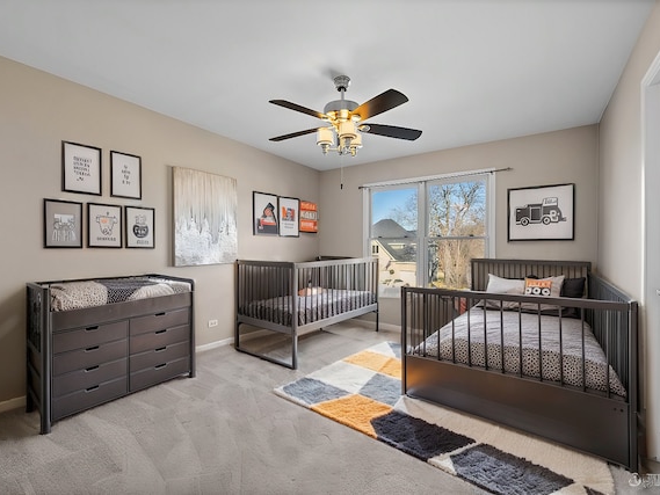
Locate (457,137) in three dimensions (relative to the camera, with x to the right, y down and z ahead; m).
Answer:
(1.46, -1.26, 3.62)

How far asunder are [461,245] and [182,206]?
10.7ft

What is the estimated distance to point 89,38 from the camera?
2047 mm

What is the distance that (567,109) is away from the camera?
2856mm

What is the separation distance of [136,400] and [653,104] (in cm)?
384

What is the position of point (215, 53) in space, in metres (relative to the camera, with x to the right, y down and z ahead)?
(-0.76, -1.28, 2.16)

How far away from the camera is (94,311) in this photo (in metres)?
2.31

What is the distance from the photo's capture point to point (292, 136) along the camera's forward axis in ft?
8.38

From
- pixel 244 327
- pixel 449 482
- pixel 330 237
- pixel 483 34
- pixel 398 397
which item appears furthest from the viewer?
pixel 330 237

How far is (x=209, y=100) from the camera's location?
9.39ft

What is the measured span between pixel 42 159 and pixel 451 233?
13.4 ft

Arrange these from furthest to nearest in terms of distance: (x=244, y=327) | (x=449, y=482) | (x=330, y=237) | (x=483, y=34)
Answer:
(x=330, y=237) → (x=244, y=327) → (x=483, y=34) → (x=449, y=482)

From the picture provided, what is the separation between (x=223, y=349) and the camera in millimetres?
3638

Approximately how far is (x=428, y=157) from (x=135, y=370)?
3.90 m

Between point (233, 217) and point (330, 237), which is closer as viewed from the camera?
point (233, 217)

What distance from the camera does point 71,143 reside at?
2.62 meters

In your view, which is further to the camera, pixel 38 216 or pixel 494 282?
pixel 494 282

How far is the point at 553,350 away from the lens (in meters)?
1.94

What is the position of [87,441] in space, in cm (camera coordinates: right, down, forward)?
(-145, 116, 198)

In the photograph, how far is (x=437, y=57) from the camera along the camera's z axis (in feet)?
6.98

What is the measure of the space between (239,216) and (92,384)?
219cm

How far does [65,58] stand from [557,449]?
4005 mm

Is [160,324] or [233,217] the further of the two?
[233,217]
